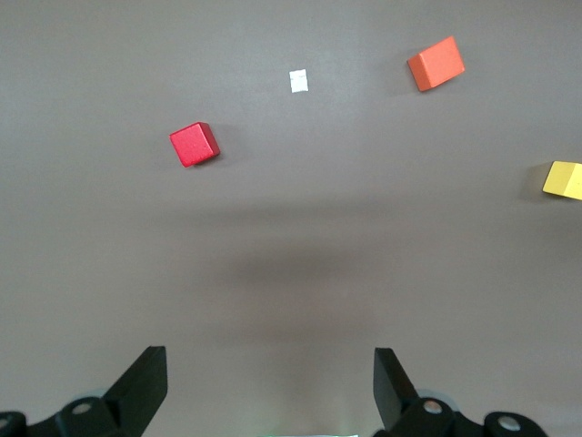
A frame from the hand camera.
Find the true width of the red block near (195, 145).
0.06 meters.
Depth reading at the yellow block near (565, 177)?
0.52 meters.
